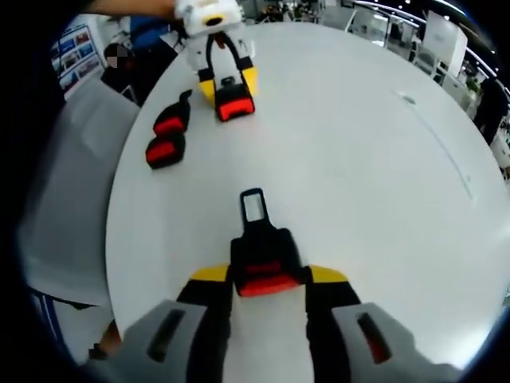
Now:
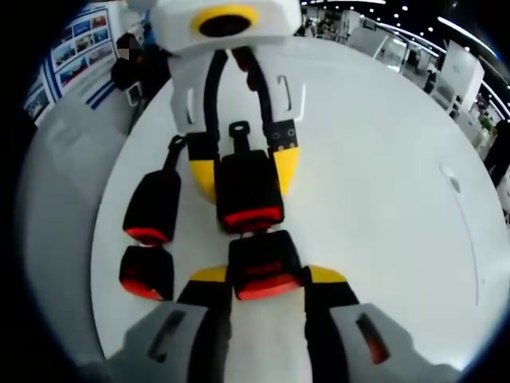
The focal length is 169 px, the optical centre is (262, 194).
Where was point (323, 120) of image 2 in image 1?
[284, 68]
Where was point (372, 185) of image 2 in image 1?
[318, 92]
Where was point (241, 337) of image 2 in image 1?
[230, 170]
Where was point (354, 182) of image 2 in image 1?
[303, 91]
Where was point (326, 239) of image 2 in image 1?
[284, 113]
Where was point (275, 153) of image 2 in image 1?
[244, 73]
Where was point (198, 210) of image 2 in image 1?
[203, 116]
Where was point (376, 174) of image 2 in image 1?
[322, 87]
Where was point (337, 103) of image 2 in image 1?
[297, 59]
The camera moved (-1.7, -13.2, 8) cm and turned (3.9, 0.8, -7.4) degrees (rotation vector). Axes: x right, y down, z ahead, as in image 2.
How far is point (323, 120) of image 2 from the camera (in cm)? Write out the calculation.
In image 1: (284, 68)
Lens distortion: too large to triangulate
Depth by eye ≈ 22.9 cm
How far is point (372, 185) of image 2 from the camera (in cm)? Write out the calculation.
In image 1: (318, 92)
Lens distortion: too large to triangulate
Depth by eye ≈ 16.7 cm
